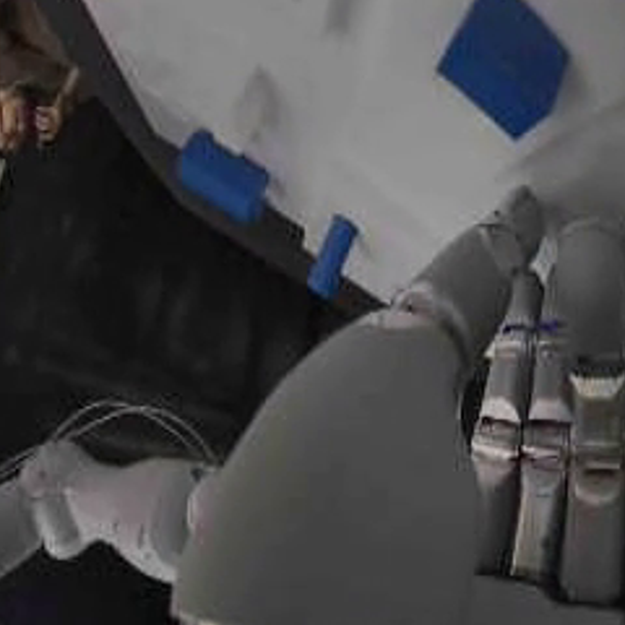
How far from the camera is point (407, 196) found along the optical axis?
16.0 cm

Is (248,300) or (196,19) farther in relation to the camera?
(248,300)

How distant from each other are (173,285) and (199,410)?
0.27 m

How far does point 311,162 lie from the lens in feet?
0.63

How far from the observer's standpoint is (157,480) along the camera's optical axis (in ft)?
1.13

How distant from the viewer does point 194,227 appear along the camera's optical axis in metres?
0.76

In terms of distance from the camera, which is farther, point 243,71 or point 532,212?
point 243,71

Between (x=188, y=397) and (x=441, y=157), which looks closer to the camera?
(x=441, y=157)

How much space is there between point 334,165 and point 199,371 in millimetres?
750

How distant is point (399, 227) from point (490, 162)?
0.271 feet

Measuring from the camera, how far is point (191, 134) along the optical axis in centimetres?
24.5

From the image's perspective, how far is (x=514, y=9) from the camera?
0.05 meters

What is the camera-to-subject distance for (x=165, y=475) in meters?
0.35

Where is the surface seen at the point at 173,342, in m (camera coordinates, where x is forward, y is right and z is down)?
(0.820, -0.325, 0.048)

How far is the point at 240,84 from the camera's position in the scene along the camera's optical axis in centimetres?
15.5

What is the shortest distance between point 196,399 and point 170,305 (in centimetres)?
20.4

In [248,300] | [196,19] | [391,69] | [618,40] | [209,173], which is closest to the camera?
[618,40]

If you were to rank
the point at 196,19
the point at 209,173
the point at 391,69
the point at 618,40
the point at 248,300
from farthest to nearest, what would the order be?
the point at 248,300, the point at 209,173, the point at 196,19, the point at 391,69, the point at 618,40

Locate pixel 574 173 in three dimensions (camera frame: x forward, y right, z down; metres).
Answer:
(0.082, 0.073, -0.036)

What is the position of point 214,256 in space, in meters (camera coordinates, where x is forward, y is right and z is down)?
(0.782, -0.214, -0.097)

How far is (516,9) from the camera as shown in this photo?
0.162 feet

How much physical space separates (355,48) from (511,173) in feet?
0.19

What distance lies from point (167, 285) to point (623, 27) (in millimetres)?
830
